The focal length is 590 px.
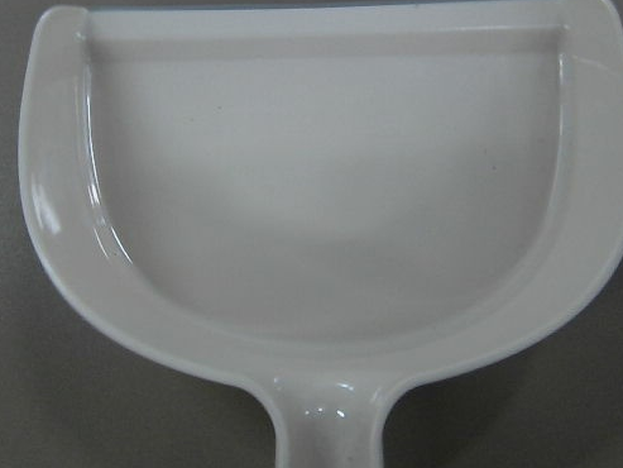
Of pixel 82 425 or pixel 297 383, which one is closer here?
pixel 297 383

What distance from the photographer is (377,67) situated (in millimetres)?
263

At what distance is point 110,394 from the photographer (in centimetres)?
23.0

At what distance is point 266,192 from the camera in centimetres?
24.9

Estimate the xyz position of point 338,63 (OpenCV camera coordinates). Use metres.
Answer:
(0.012, -0.076, 0.264)

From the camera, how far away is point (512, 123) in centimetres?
25.5

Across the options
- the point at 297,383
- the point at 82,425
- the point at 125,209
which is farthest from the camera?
the point at 125,209

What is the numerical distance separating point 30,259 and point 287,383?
0.13m

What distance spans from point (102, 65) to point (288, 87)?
86 millimetres

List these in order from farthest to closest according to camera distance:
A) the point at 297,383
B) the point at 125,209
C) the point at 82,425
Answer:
1. the point at 125,209
2. the point at 82,425
3. the point at 297,383

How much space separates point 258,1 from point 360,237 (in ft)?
0.44

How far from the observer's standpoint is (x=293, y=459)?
7.41 inches

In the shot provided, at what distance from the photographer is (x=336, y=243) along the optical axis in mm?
242

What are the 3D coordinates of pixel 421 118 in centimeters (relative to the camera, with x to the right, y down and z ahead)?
(4.8, -5.0, 25.6)

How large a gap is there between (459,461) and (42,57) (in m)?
0.24

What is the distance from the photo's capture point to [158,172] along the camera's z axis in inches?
9.96

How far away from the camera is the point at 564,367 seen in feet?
0.76

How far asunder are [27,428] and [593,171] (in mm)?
244

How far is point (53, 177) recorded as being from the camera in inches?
9.46

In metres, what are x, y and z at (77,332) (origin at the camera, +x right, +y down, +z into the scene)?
(-0.096, 0.040, 0.239)

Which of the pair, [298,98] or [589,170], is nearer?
[589,170]

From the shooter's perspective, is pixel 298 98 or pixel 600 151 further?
pixel 298 98
